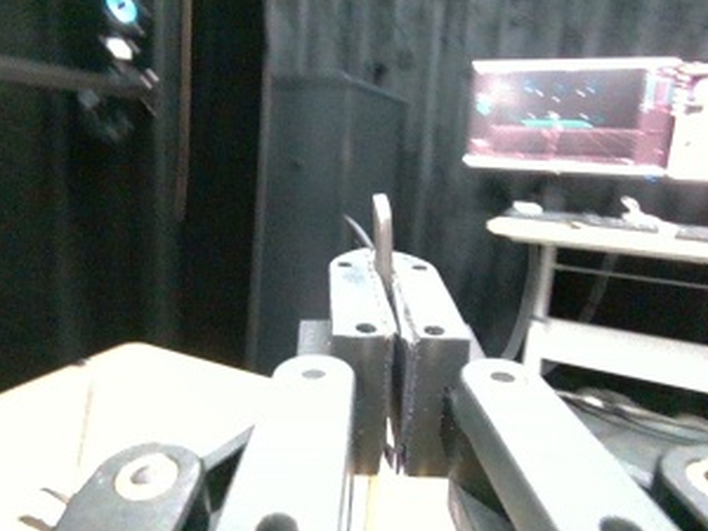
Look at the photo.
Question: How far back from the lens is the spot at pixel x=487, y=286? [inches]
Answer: about 81.3 inches

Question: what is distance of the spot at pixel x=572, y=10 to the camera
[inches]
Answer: about 70.4 inches

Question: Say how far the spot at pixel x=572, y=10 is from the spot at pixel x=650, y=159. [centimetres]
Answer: about 61.4 centimetres

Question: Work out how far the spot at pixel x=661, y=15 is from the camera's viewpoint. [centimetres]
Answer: about 168.2 centimetres

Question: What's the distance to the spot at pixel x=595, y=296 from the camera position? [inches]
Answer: about 72.9 inches

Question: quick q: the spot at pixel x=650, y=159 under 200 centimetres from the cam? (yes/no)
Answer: yes

